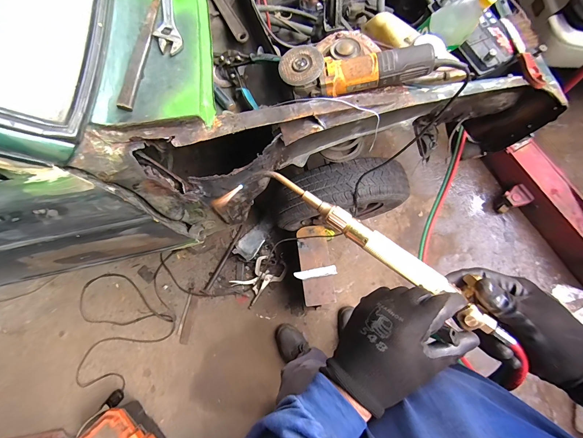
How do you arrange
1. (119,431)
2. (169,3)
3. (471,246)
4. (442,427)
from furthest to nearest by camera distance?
(471,246)
(119,431)
(169,3)
(442,427)

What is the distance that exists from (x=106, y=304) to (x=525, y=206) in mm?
2177

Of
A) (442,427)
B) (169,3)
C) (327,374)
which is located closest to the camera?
(442,427)

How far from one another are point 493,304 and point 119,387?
1.532m

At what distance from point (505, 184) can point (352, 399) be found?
171.1cm

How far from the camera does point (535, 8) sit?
1278 millimetres

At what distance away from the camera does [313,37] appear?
740 millimetres

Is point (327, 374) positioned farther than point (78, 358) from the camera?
No

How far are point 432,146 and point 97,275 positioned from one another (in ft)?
5.468

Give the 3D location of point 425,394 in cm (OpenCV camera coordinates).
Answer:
(14.1, 18.5, 30.2)

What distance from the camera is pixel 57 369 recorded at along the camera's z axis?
132.2 centimetres

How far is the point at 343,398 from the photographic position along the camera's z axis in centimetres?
28.3

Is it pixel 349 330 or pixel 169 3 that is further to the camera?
pixel 169 3

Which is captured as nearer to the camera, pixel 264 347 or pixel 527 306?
pixel 527 306

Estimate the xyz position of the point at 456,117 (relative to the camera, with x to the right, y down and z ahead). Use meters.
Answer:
(0.463, -0.284, 0.804)

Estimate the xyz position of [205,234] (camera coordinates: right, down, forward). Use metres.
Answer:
(-0.302, 0.054, 1.005)

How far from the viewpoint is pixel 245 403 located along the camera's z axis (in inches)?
49.43

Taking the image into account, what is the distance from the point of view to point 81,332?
4.467 feet

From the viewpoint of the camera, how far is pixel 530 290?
0.331 m

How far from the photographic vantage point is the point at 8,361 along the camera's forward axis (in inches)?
53.02

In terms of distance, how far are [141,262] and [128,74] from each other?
1.166 metres

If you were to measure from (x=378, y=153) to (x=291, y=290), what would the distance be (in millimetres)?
908

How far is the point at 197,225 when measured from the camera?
0.893 metres
